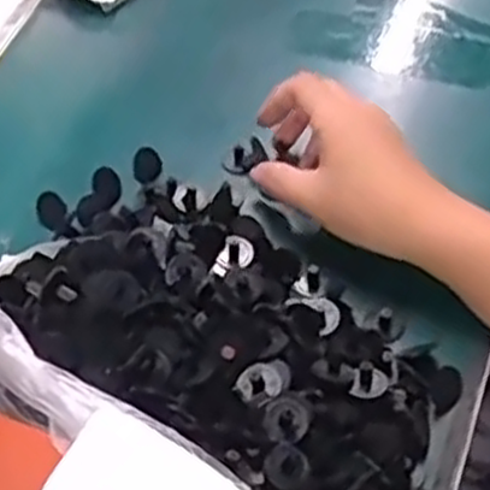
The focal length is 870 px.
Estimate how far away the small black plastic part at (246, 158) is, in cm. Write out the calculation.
Endpoints: (225, 170), (263, 144)
True size: about 2.7 cm
Size in pixels = sqrt((263 - 225)^2 + (170 - 144)^2) = 46 px
Depth = focal length * true size / size in pixels = 870 * 2.7 / 46 = 51.1 cm
